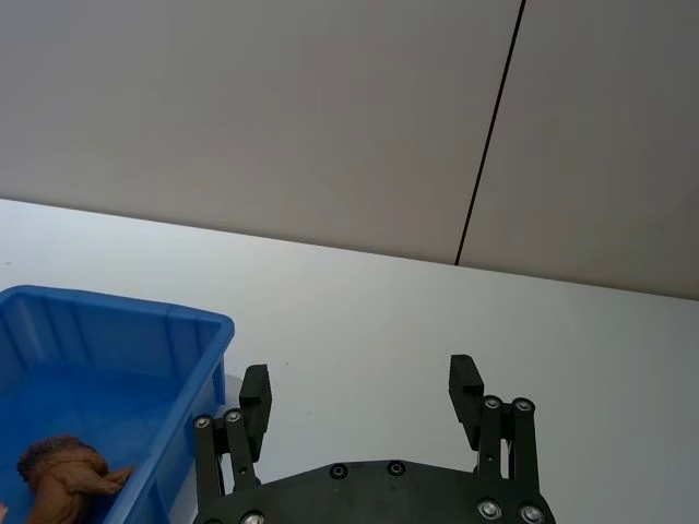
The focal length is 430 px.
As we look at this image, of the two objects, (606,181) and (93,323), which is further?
(606,181)

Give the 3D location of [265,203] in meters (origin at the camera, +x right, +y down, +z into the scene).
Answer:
(-0.104, -0.075, 0.550)

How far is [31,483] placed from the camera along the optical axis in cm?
24.7

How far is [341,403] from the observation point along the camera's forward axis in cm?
35.5

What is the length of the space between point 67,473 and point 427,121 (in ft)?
1.435

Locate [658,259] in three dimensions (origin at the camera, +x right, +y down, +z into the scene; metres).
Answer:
(0.378, -0.004, 0.518)

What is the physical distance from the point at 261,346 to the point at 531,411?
0.961ft

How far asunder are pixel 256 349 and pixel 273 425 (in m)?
0.083

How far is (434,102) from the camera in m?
0.463

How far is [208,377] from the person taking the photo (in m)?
0.275

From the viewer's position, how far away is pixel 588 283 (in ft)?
1.800

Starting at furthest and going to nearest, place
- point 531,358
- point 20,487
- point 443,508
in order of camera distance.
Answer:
point 531,358 > point 20,487 > point 443,508

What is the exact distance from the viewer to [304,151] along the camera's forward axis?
509mm

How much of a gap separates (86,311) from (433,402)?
0.933 feet

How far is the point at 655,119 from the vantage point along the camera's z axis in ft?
1.448

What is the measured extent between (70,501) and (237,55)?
16.75 inches

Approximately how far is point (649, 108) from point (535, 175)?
4.84 inches

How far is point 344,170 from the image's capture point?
515 mm

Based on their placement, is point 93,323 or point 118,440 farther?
point 93,323

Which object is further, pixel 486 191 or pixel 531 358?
pixel 486 191

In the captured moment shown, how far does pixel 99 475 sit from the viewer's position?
10.01 inches

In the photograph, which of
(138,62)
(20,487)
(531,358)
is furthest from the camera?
(138,62)

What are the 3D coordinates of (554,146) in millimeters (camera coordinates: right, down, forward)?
(227, -127, 469)
